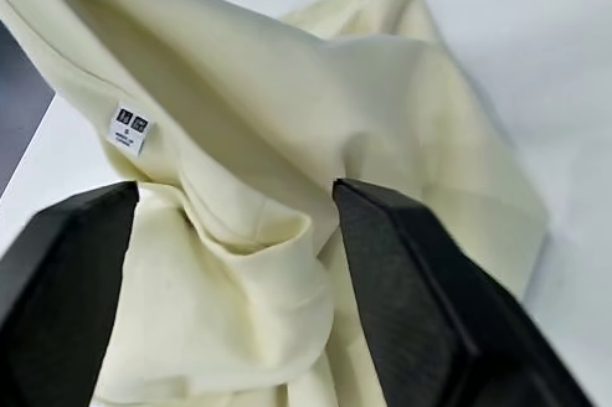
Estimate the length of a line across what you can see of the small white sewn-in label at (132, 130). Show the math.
True span: about 1.3 cm
Endpoints: (112, 120), (145, 137)
Span in pixels = sqrt((145 - 112)^2 + (137 - 120)^2) = 37 px
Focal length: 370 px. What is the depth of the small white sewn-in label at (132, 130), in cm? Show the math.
Distance from the camera = focal length * true span / span in pixels = 370 * 1.3 / 37 = 13.0 cm
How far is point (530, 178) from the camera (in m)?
0.153
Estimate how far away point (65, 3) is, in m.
0.113
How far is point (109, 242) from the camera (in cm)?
8.4
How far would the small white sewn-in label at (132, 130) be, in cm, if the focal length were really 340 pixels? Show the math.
Distance from the camera = focal length * true span / span in pixels = 340 * 1.3 / 37 = 11.9 cm
